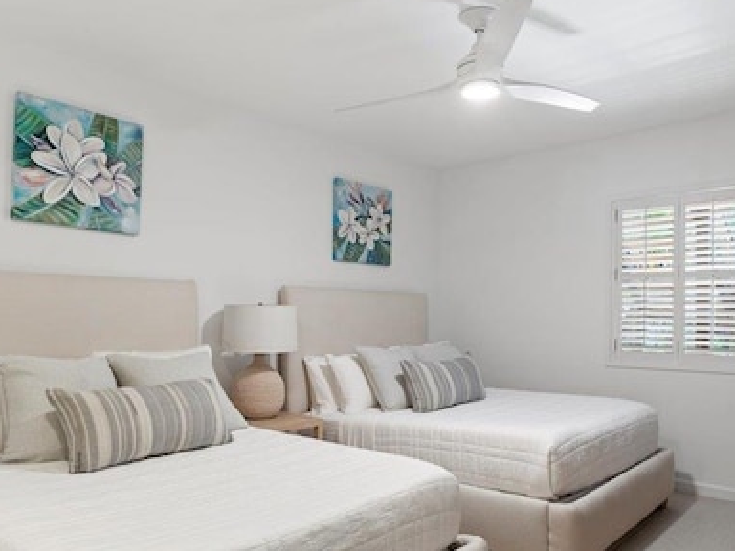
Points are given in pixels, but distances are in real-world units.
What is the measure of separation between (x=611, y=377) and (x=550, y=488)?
6.34ft

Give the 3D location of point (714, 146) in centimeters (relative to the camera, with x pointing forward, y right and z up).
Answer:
(390, 232, 85)

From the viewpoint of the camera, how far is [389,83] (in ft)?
11.4

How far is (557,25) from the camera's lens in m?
2.74

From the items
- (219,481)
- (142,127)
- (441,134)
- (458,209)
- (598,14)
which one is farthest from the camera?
(458,209)

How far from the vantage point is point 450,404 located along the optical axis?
3594 mm

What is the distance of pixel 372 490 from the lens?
1868 mm

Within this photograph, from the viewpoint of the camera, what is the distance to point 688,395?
3903 mm

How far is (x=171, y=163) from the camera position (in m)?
3.55

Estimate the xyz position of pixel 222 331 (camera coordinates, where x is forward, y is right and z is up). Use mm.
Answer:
(3635, -880, -355)

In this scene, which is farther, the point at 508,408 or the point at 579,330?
the point at 579,330

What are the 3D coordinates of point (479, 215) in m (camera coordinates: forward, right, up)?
(5.14, 0.98, 0.51)

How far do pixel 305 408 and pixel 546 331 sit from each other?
2.04 meters

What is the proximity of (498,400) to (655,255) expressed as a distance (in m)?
1.56

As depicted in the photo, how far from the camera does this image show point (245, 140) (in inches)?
156

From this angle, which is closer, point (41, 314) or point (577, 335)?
point (41, 314)

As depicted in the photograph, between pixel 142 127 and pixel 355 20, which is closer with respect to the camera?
pixel 355 20

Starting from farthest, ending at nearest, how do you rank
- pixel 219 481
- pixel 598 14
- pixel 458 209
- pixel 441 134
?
1. pixel 458 209
2. pixel 441 134
3. pixel 598 14
4. pixel 219 481

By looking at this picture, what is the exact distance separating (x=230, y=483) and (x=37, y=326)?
4.81 ft

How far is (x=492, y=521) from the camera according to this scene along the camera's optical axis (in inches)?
108

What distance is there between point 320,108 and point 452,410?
2086mm

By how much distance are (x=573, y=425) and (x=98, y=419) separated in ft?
7.10

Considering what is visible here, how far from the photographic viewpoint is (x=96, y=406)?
7.27 feet
